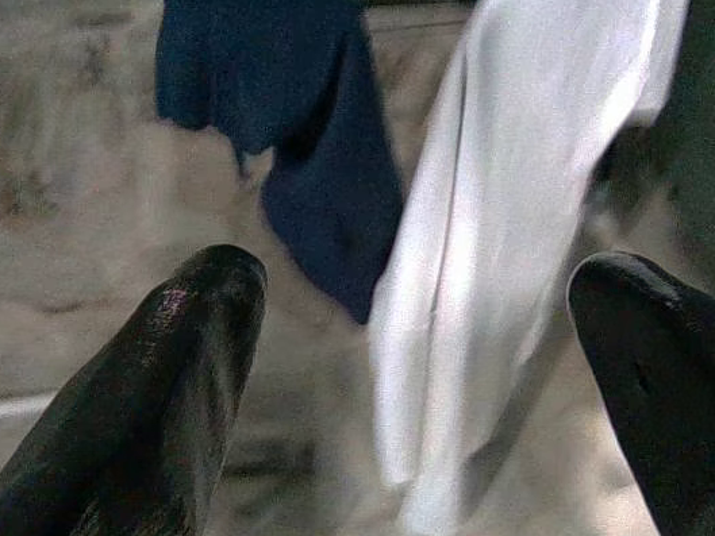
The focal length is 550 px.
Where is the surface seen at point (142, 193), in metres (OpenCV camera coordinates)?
(-0.399, -0.139, 1.035)

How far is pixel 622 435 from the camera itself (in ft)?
0.268

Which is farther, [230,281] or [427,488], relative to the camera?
[427,488]

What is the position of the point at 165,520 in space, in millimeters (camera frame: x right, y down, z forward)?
(-22, 29, 66)

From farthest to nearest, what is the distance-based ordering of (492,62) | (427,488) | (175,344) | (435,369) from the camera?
1. (427,488)
2. (435,369)
3. (492,62)
4. (175,344)

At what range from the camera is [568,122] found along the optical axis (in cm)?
35.2

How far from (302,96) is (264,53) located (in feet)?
0.086

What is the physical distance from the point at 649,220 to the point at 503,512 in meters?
0.570

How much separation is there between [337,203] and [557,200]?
180 mm

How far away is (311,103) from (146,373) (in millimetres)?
224

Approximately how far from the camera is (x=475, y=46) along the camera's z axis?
0.251m

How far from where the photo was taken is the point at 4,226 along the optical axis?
1014 millimetres

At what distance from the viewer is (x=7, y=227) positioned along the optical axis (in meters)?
1.011

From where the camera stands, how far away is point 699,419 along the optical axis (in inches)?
2.55

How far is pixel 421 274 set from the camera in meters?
0.336

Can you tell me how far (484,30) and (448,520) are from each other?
1.832 feet

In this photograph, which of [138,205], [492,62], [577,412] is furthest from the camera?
[138,205]

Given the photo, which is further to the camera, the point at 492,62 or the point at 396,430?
the point at 396,430

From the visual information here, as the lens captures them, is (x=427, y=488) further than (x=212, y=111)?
Yes

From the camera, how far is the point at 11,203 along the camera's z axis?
104.6 centimetres

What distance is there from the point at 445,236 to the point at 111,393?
0.896 ft

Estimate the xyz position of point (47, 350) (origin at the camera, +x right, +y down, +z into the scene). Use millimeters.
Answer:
(-476, 126, 872)

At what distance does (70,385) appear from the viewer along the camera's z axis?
0.064 meters
